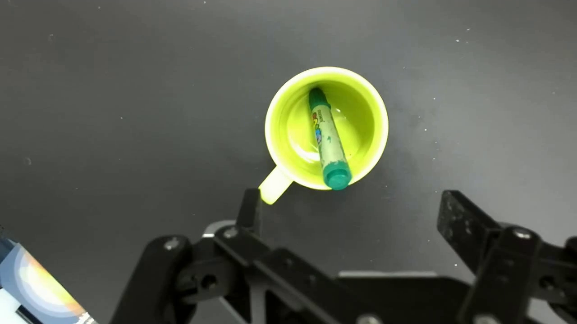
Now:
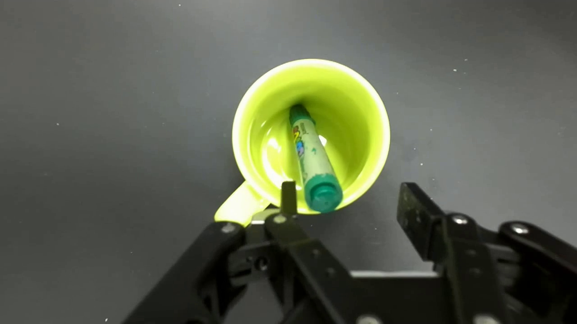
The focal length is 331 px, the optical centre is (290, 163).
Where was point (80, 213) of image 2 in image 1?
[149, 188]
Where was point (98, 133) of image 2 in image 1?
[153, 123]
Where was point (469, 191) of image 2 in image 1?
[468, 149]
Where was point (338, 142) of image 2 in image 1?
[351, 117]
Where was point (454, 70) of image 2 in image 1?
[456, 41]
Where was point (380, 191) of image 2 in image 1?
[388, 155]
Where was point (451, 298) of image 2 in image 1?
on the gripper
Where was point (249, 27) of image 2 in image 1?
[266, 17]
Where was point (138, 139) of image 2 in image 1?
[185, 126]
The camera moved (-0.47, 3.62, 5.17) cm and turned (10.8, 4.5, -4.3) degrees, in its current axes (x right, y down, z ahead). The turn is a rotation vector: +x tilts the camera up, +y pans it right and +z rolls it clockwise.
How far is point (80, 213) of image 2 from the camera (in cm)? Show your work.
In image 1: (149, 188)
Lens distortion: small
Without the rotation = (149, 188) rotated by (-10.8, -4.5, 4.3) degrees = (108, 242)
Shift in y = 242 − 213 = 29 px
Pixels from centre = 242 − 163 = 79 px
Depth = (focal length × move down − pixels from centre × move ahead) / shift = (331 × 3.62 − 79 × 5.17) / 29 = (1198.22 − 408.43) / 29 = 789.79 / 29 = 27.2 cm
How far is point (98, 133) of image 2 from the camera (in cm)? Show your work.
In image 1: (153, 123)
Lens distortion: small
Without the rotation = (153, 123) rotated by (-10.8, -4.5, 4.3) degrees = (124, 174)
Shift in y = 174 − 133 = 41 px
Pixels from centre = 174 − 163 = 11 px
Depth = (focal length × move down − pixels from centre × move ahead) / shift = (331 × 3.62 − 11 × 5.17) / 41 = (1198.22 − 56.87) / 41 = 1141.35 / 41 = 27.8 cm
